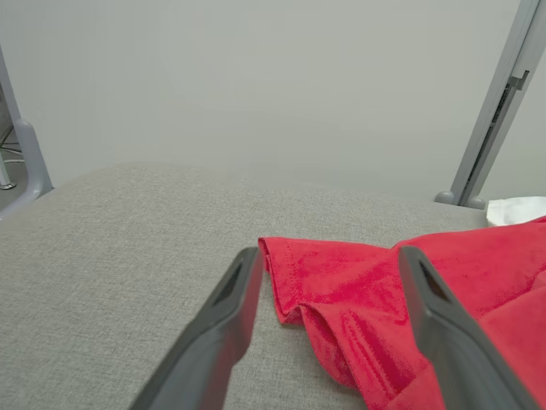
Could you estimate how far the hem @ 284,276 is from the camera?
About 24.2 centimetres

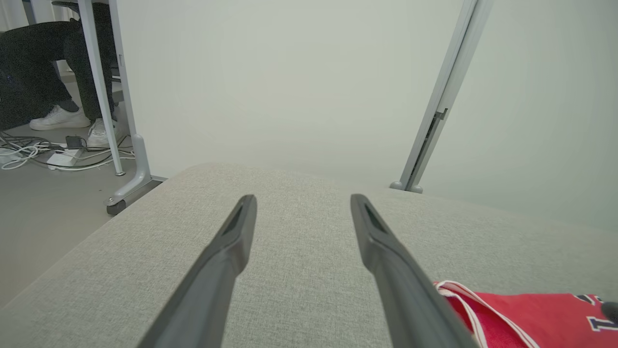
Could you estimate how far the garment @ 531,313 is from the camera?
About 22.7 centimetres

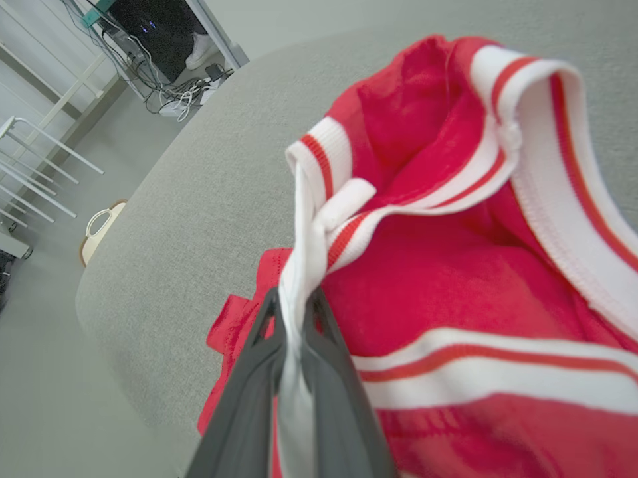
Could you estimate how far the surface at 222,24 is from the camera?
About 96.5 centimetres

